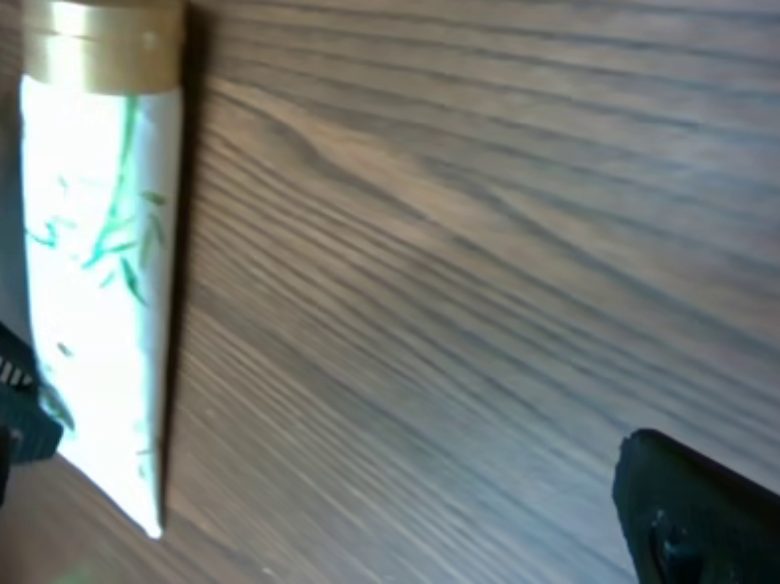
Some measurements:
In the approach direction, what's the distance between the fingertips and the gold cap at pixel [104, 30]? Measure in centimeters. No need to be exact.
12 centimeters
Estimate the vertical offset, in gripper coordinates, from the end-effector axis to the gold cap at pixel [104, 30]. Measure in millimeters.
45 millimeters up
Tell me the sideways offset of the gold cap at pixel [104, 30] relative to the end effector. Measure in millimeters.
59 millimeters left
